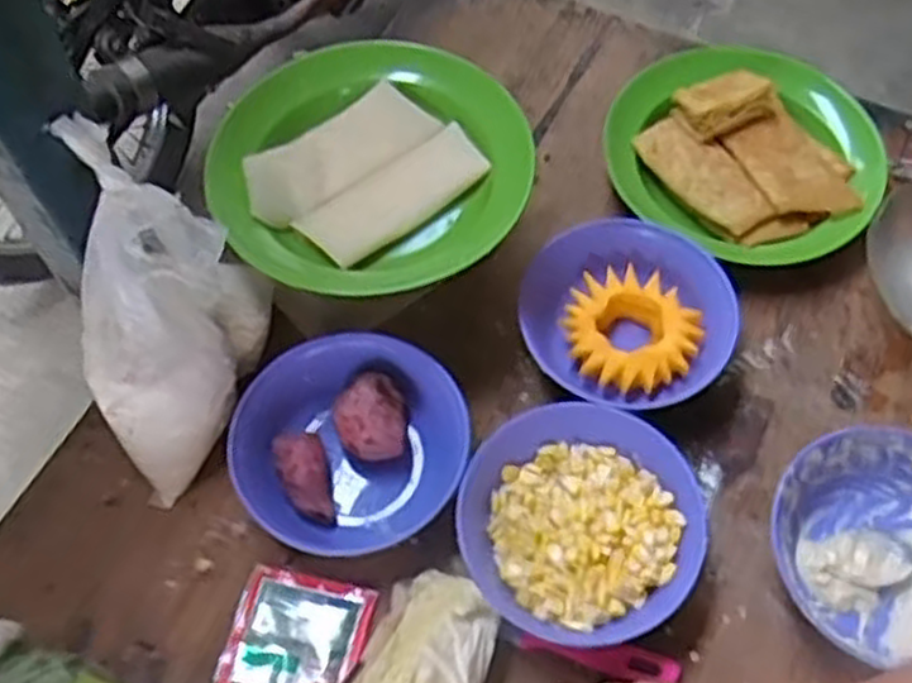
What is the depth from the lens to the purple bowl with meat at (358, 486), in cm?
61.3
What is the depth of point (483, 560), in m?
0.571
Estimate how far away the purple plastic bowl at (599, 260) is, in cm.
67.3
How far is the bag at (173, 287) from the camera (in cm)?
57.5
